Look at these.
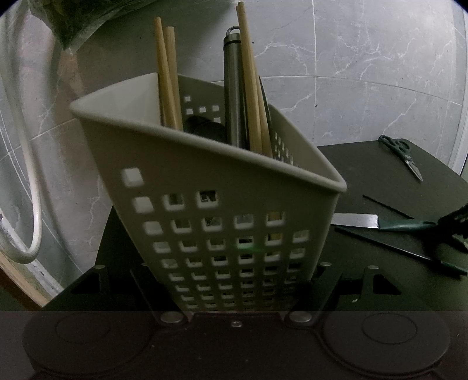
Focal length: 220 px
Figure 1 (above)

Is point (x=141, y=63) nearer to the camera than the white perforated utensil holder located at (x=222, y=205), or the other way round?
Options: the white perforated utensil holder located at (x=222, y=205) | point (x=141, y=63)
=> the white perforated utensil holder located at (x=222, y=205)
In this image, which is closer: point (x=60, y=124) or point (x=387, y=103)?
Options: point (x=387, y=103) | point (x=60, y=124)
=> point (x=60, y=124)
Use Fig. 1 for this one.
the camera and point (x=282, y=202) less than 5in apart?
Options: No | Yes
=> Yes
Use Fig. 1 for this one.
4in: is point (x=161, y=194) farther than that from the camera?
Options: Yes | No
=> No
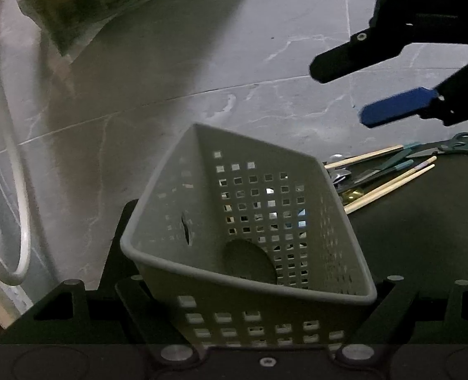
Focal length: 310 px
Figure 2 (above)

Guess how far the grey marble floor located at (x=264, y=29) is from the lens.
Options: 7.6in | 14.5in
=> 14.5in
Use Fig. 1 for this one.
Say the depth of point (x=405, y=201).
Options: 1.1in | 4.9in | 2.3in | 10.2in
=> 10.2in
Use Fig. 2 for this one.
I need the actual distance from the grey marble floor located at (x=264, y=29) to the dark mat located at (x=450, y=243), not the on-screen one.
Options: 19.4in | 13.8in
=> 13.8in
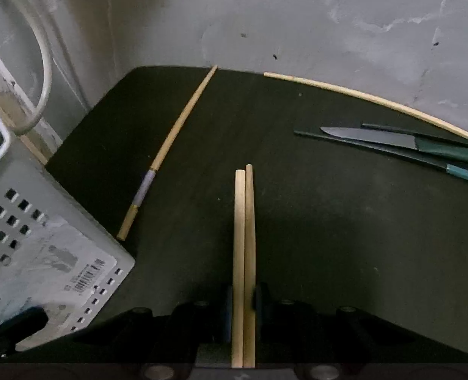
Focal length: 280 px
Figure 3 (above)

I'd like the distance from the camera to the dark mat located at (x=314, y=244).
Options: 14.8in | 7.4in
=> 7.4in
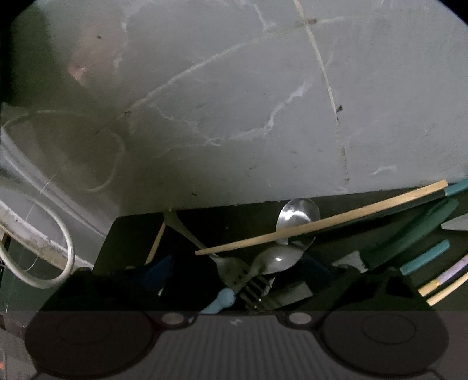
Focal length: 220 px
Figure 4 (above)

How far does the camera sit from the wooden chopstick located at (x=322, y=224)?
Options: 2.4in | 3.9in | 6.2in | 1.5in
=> 6.2in
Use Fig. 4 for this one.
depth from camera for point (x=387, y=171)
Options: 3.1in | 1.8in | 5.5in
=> 5.5in
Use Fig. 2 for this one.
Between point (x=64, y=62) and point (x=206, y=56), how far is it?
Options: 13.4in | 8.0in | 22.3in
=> 8.0in
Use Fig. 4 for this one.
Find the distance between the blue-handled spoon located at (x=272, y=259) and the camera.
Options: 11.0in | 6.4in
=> 6.4in
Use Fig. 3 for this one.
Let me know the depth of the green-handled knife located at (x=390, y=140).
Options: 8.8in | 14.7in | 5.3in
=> 8.8in
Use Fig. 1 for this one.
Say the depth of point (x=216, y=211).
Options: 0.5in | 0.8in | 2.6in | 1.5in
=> 2.6in
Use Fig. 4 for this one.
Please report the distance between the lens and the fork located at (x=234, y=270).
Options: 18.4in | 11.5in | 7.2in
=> 7.2in
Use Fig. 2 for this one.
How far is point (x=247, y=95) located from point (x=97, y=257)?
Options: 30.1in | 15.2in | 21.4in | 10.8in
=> 15.2in
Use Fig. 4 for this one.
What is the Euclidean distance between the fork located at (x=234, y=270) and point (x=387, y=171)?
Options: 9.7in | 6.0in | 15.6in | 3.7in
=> 6.0in
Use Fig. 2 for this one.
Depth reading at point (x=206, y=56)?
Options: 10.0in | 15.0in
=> 15.0in
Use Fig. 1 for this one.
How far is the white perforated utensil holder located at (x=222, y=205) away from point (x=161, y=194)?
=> 0.7in
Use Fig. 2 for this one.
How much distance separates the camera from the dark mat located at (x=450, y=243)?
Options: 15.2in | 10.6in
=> 10.6in
